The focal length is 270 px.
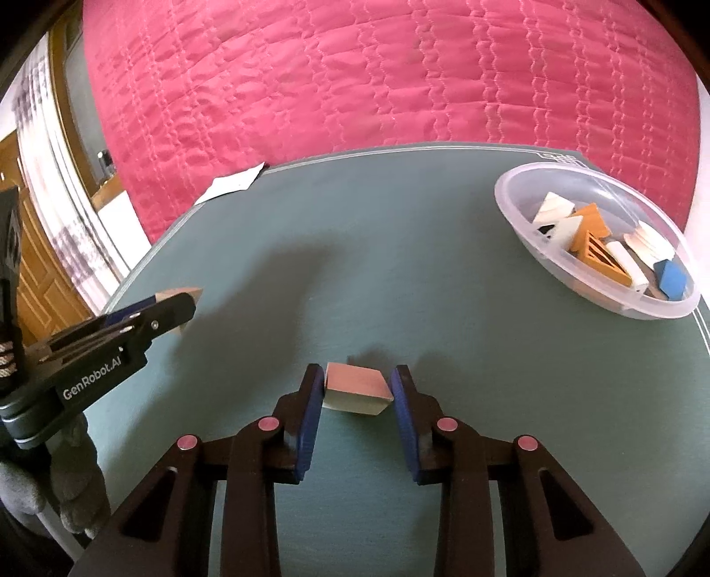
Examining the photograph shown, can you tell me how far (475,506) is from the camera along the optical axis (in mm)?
44

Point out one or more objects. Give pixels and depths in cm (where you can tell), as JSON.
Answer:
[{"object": "clear plastic bowl", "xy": [501, 187]}, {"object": "cube", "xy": [196, 293], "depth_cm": 17.1}]

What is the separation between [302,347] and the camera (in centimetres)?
17.2

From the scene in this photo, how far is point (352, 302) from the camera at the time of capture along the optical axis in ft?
0.62

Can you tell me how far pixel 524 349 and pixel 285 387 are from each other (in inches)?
5.59

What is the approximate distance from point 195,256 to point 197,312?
12.3 centimetres

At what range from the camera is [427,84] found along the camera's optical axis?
0.35m

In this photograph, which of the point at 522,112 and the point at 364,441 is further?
the point at 522,112

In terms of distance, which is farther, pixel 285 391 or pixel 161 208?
pixel 161 208

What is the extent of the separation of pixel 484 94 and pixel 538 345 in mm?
449

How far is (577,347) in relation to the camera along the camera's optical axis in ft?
0.41

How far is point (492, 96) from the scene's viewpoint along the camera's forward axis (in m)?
0.33

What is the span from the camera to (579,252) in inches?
5.65

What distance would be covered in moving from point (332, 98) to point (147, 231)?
0.74 meters

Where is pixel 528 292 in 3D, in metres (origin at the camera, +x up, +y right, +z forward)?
(0.005, 0.118, 0.161)

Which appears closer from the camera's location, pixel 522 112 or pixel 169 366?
pixel 169 366

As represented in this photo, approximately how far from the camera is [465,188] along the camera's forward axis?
0.908 feet

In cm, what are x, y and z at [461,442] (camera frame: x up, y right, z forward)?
(-4.1, 3.0, 6.7)
